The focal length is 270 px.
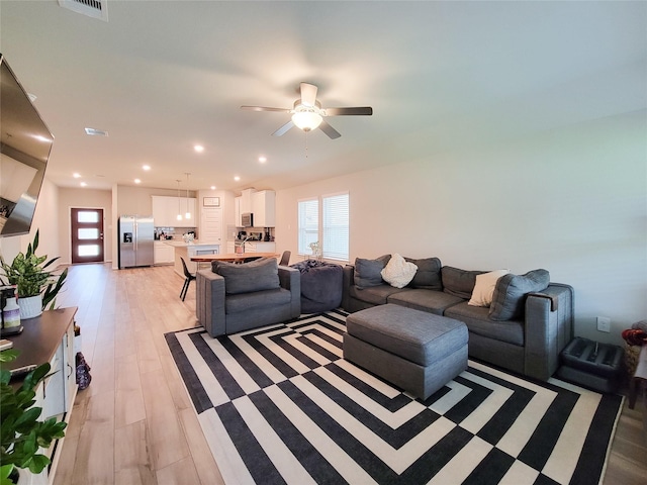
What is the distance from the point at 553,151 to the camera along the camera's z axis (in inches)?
117

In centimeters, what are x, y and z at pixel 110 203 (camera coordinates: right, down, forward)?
(-743, -136, 946)

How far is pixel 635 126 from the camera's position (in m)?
2.53

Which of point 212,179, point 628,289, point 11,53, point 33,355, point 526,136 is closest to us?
point 33,355

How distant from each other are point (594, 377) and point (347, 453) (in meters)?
2.17

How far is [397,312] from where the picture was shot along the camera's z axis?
263 centimetres

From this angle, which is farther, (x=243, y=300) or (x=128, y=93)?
(x=243, y=300)

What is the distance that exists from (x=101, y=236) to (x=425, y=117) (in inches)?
433

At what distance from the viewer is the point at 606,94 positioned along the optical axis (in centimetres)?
242

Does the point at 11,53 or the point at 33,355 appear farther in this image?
the point at 11,53

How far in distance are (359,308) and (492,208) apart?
221 centimetres

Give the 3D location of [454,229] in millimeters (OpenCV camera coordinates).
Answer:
(1870, -181, 3871)

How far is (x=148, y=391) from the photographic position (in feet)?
7.19

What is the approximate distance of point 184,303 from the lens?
4602 millimetres

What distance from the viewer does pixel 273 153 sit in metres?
4.64

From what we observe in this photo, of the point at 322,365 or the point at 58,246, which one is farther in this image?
the point at 58,246

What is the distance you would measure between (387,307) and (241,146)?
3.28 meters

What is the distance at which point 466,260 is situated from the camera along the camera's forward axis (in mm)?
3740

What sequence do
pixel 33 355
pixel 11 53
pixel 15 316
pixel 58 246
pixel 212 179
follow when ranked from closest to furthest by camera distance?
pixel 33 355
pixel 15 316
pixel 11 53
pixel 212 179
pixel 58 246

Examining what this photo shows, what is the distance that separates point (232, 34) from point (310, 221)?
5001mm

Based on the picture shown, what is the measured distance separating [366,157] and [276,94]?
2.33m

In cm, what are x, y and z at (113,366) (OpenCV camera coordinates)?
(-198, 117, 255)

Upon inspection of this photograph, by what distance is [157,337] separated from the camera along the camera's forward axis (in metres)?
3.19
